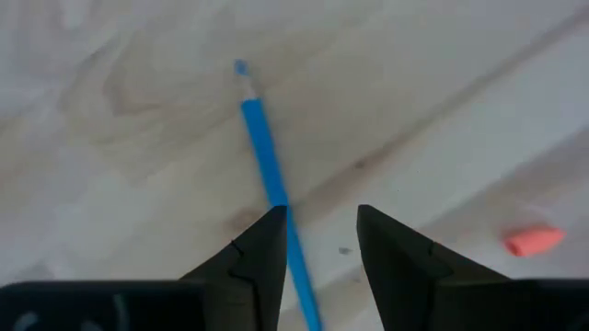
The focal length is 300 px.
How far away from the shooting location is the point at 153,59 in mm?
109

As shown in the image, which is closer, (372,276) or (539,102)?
(372,276)

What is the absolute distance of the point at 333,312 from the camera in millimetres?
157

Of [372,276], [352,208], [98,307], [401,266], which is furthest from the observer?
[352,208]

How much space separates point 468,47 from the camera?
0.372ft

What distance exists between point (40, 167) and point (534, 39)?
0.665 ft

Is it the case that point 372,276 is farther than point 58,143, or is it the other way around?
point 58,143

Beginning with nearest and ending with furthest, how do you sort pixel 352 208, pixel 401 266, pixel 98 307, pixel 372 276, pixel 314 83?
pixel 98 307 < pixel 401 266 < pixel 372 276 < pixel 314 83 < pixel 352 208

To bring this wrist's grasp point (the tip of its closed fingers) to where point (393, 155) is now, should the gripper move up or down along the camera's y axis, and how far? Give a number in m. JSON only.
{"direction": "up", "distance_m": 0.025}

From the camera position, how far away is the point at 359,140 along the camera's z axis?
0.124 metres

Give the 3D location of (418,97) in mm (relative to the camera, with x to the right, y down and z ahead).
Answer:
(49, -28, 119)

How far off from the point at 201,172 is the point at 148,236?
41 mm

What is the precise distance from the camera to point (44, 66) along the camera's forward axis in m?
0.108

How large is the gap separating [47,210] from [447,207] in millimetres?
178

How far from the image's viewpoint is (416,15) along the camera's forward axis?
0.356 feet

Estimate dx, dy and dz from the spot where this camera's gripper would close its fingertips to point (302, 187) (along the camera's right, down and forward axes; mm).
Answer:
(-8, -11, 21)

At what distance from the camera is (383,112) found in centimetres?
12.0

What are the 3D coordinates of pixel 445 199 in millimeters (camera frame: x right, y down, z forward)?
(68, 14, 136)

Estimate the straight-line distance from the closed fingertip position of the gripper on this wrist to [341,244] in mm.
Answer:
38

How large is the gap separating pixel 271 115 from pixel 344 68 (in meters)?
0.033

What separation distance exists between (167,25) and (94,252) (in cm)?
10.6

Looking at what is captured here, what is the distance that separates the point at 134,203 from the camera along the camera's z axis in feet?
0.422

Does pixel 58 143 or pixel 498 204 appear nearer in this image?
pixel 58 143

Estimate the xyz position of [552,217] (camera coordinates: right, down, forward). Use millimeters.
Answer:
(124, 24, 143)

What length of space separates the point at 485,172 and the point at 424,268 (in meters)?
0.093

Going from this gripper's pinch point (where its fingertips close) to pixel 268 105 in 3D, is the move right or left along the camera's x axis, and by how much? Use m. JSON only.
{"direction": "left", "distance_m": 0.021}

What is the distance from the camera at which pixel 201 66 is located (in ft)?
0.363
